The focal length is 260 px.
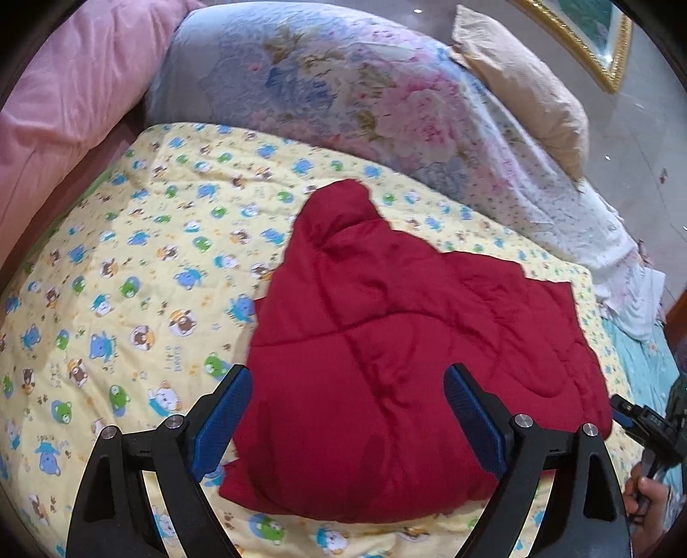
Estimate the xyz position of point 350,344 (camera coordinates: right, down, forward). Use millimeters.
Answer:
(3, 45, 200)

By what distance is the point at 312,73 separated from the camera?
15.03 inches

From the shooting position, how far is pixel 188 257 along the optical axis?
29.9cm

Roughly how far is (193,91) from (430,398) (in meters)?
0.645

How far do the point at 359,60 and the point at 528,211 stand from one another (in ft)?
1.852

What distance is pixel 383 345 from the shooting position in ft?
0.668

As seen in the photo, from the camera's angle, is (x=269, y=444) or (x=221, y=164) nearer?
(x=269, y=444)

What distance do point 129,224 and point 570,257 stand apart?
3.821 feet

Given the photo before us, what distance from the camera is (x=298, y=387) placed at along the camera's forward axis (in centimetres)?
17.0

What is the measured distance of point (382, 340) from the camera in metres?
0.206

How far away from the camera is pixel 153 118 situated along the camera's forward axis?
1.248 feet

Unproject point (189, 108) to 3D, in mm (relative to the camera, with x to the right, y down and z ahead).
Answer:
(-333, -374, 394)

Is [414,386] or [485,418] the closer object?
[485,418]

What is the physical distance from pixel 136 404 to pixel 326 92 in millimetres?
567

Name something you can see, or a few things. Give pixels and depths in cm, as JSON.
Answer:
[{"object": "bear-print sheet", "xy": [129, 279], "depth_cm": 24.2}]

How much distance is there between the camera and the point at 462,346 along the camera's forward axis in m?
0.231

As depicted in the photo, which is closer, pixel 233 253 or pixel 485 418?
pixel 485 418

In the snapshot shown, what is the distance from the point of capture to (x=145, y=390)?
0.176 meters
